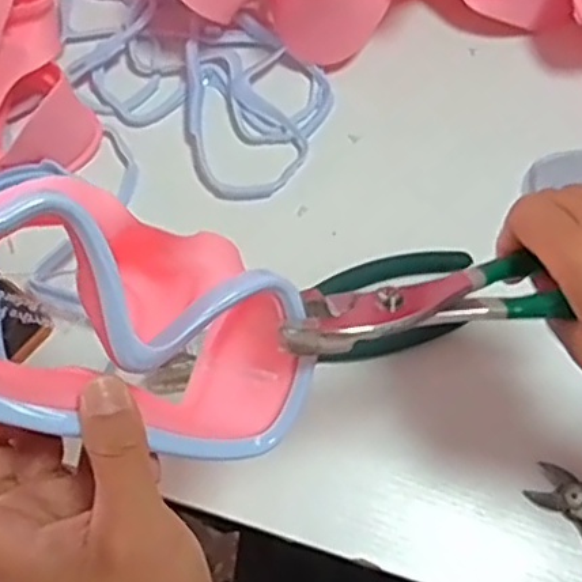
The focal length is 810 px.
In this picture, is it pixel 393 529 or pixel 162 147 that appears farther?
pixel 162 147

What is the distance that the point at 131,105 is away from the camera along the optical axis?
0.542 meters

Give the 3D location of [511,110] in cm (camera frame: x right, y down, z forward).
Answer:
(15.1, -12.2, 56.3)

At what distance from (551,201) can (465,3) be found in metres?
0.268

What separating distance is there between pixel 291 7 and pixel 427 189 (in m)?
0.143

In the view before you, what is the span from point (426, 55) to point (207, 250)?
0.316m

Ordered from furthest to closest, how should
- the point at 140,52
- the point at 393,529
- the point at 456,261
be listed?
1. the point at 140,52
2. the point at 456,261
3. the point at 393,529

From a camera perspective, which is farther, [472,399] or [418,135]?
[418,135]

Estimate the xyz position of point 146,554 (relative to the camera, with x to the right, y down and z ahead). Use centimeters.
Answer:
(-4.8, 8.8, 26.6)

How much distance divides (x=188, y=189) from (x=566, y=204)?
25.6 centimetres

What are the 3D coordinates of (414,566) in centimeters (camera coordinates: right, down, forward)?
(6.9, 15.5, 44.3)

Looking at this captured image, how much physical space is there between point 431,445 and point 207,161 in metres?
0.226

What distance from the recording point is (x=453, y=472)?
462mm

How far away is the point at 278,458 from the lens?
45.6 cm

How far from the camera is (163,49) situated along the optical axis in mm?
558

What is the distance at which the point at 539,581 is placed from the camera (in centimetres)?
44.1

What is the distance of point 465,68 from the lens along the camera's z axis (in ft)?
1.865

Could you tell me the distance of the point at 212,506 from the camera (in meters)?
0.446

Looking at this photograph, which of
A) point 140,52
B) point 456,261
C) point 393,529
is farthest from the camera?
point 140,52

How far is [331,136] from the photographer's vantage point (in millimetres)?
539

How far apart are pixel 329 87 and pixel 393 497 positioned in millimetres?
269

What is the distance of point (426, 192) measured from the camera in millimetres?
544
